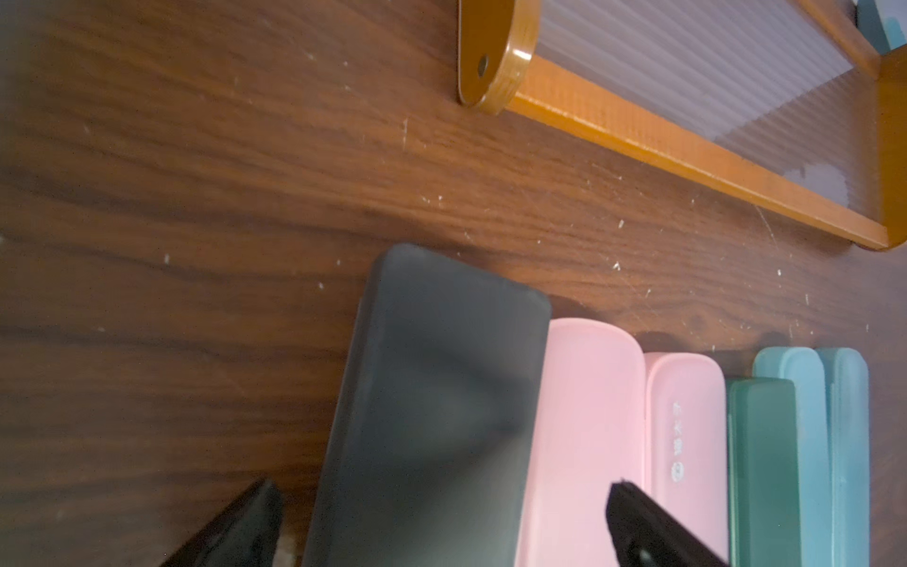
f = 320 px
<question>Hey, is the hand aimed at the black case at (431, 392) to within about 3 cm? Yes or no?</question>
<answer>Yes.</answer>
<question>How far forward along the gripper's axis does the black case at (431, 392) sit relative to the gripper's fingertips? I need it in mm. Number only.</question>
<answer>18</answer>
